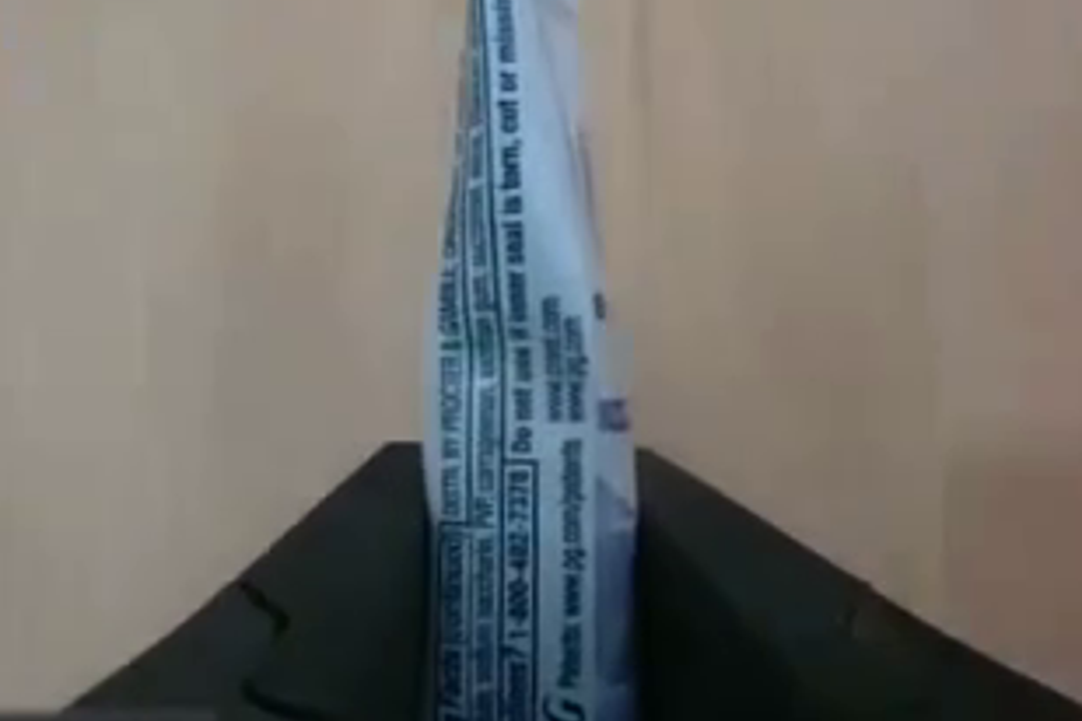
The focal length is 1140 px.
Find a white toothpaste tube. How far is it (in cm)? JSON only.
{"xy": [519, 323], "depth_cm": 8.9}
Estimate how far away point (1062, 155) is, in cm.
14.1
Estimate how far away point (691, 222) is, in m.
0.14
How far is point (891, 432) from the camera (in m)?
0.13
